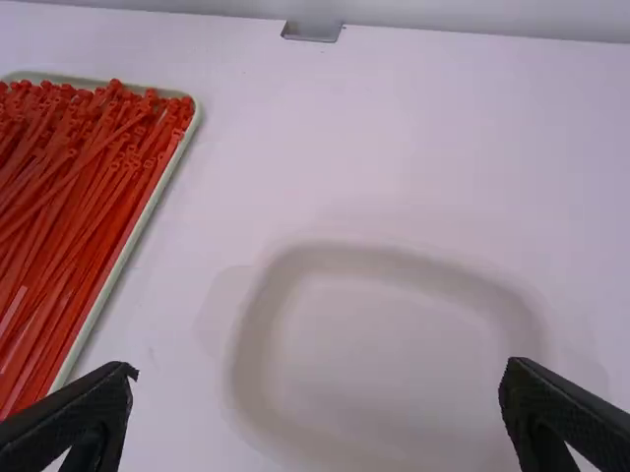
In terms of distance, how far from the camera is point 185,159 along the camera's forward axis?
1.188 feet

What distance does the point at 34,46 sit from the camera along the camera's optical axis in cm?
47.2

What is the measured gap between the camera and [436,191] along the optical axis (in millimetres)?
313

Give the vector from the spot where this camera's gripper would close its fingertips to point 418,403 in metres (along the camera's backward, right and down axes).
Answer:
(-0.150, 0.065, 0.069)

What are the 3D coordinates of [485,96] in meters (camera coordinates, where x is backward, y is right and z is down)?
(-0.350, 0.155, -0.131)

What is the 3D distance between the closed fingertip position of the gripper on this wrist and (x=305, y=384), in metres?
0.18

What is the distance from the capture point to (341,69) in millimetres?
389

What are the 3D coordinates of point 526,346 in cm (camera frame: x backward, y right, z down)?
(-23.5, 12.9, 6.5)

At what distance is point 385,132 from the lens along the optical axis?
0.35 meters

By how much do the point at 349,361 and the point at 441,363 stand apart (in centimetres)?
6.0

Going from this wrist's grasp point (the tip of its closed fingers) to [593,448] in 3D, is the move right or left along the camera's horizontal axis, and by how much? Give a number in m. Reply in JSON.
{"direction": "right", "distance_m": 0.046}

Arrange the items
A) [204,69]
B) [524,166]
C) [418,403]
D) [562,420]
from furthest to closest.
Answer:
[204,69], [524,166], [418,403], [562,420]

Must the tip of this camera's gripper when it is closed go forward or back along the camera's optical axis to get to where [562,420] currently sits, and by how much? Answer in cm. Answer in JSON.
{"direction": "back", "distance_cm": 2.3}

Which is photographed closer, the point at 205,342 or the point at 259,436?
the point at 259,436

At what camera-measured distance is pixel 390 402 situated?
0.812 ft

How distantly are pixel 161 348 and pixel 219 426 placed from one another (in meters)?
0.07

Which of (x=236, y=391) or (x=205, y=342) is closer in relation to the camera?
(x=236, y=391)

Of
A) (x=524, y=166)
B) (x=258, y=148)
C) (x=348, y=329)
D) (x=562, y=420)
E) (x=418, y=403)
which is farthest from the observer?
(x=258, y=148)

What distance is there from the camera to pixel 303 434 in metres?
0.24

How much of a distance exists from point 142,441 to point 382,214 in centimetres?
23.7

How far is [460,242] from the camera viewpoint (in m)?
0.29

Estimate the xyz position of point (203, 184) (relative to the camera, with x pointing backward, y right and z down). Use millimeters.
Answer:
(-347, -101, -51)

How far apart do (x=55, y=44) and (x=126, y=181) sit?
0.28 metres

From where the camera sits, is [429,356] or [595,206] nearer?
[429,356]

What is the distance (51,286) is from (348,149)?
27.0 centimetres

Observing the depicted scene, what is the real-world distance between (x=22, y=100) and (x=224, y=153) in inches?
9.85

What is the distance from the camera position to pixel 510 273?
0.904 feet
